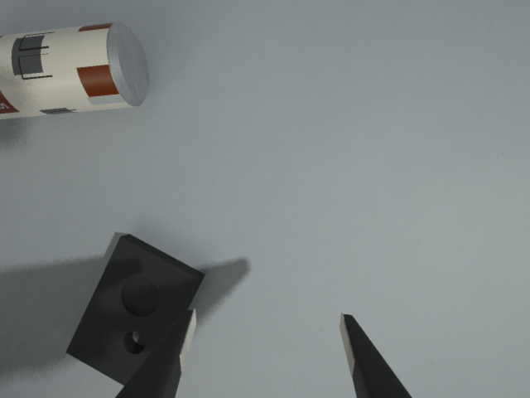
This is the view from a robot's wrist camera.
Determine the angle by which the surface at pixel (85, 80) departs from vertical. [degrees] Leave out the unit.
58
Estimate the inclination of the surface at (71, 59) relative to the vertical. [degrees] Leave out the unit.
85
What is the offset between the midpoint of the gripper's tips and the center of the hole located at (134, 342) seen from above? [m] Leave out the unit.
0.117
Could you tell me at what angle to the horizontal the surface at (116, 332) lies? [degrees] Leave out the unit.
0
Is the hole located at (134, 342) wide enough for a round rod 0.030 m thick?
No.
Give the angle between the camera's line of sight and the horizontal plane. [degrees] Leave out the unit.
84
